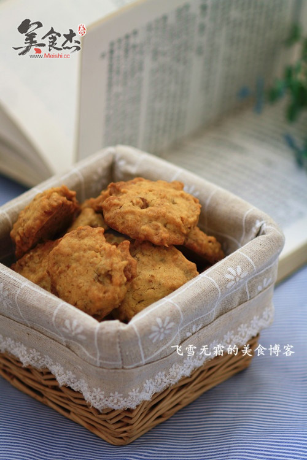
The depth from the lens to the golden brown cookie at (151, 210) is 54.7 cm.
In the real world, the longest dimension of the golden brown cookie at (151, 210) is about 5.8 cm.
